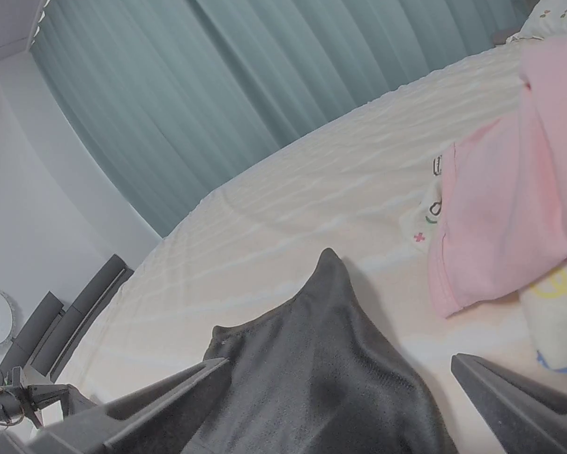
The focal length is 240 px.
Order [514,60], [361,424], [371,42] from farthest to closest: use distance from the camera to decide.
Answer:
[371,42]
[514,60]
[361,424]

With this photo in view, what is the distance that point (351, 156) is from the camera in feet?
1.353

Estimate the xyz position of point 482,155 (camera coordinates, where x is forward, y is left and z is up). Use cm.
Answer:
(10.2, -10.7, 4.1)

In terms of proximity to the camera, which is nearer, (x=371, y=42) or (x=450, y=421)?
(x=450, y=421)

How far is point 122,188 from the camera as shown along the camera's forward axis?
7.099ft

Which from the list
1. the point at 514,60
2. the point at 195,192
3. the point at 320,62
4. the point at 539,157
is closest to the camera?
the point at 539,157

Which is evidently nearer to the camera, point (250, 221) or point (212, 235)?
point (250, 221)

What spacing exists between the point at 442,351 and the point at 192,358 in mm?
229

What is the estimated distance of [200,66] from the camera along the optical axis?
52.56 inches

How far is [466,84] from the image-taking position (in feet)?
1.271

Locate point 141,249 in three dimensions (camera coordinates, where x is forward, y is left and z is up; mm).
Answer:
(2173, 1336, -192)

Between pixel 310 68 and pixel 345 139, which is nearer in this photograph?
pixel 345 139

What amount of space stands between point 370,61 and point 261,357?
134.8 cm

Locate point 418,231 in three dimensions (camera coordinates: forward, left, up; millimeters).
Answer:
(153, -94, -2)

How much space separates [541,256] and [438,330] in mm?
63

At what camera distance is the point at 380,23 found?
908 millimetres

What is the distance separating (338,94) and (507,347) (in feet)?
4.495

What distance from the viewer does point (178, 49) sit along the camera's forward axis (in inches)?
50.90

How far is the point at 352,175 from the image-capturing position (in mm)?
334

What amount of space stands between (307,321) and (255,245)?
8.24 inches

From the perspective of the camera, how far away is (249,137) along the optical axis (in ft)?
5.002

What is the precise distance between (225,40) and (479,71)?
4.324ft

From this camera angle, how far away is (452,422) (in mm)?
64
